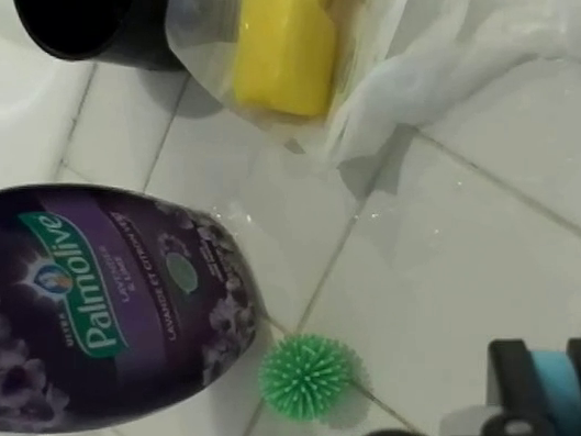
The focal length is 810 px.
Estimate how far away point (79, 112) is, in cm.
42.0
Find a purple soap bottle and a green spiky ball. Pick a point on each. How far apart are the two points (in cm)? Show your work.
Purple soap bottle: at (44, 313), depth ≈ 28.0 cm
Green spiky ball: at (308, 365), depth ≈ 34.1 cm
Gap in the image plane ≈ 8.7 cm
Depth gap = 34.1 - 28.0 = 6.1 cm
Total distance = √(gap in the image plane² + depth gap²) = √(8.7² + 6.1²) = 10.6 cm
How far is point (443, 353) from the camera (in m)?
0.344
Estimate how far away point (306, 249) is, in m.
0.368
